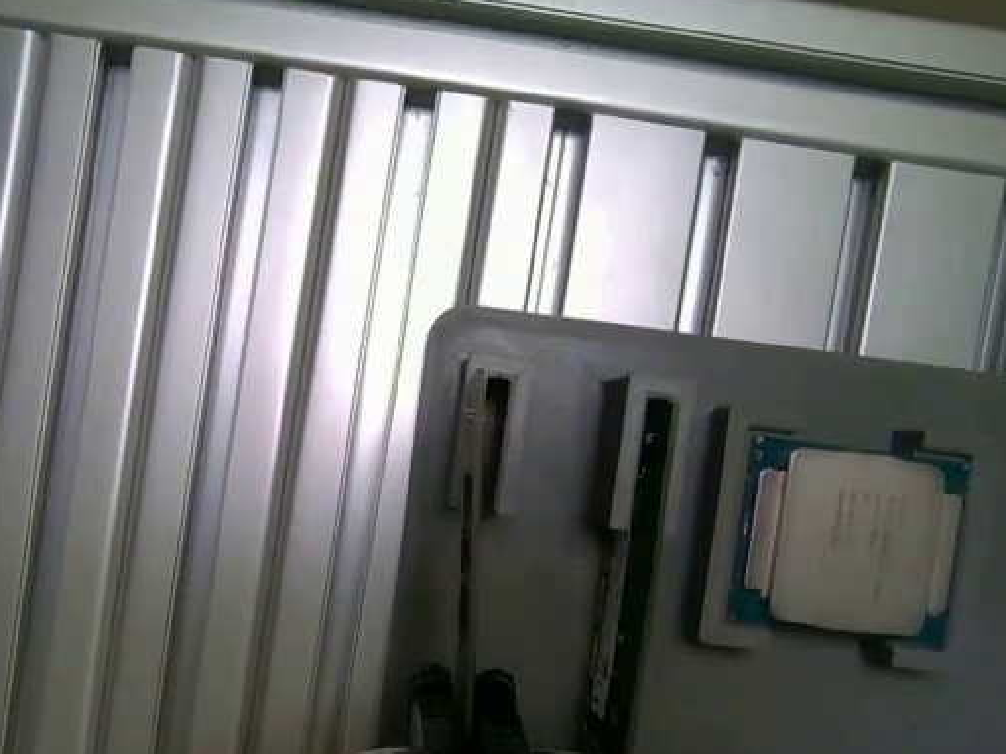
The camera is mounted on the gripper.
I'm wondering whether the square processor is less wide than 4 cm. (Y/N) N
